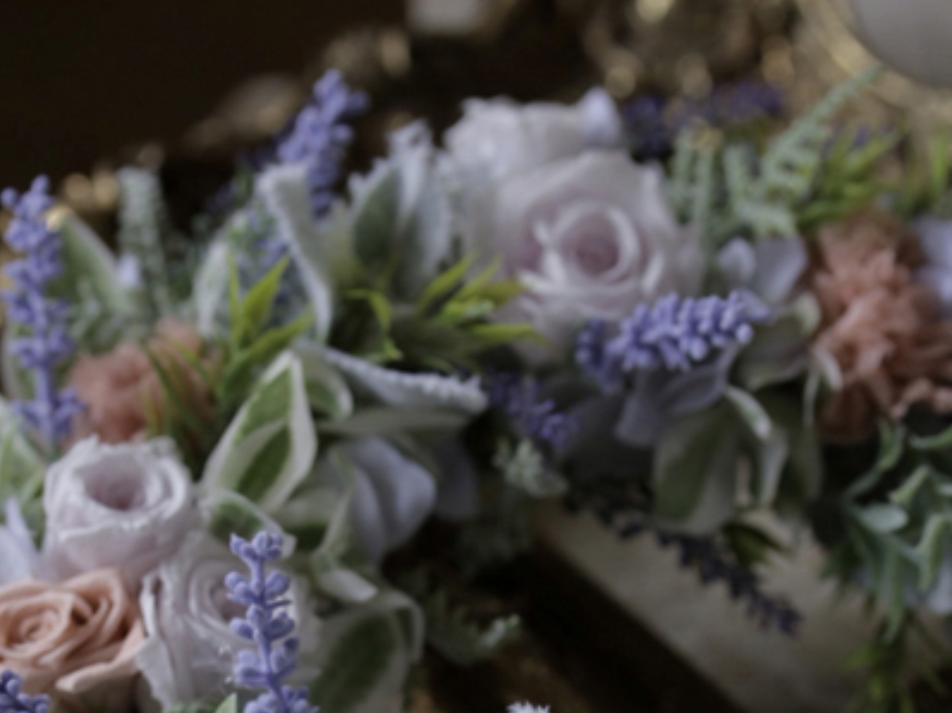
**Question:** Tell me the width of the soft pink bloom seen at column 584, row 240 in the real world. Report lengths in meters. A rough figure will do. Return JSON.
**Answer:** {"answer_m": 0.06}

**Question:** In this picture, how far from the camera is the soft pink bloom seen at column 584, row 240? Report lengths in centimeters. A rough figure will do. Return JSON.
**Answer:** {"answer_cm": 59}

